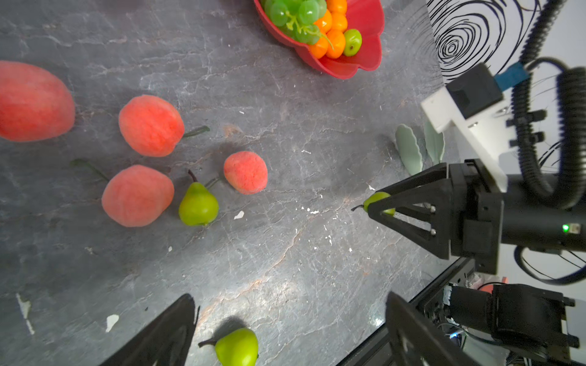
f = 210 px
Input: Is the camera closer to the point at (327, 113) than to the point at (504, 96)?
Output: Nope.
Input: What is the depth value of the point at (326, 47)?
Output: 277 mm.
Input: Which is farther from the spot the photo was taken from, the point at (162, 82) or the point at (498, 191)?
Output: The point at (162, 82).
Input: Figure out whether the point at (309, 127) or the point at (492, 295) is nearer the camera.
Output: The point at (309, 127).
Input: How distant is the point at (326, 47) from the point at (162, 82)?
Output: 207 mm.
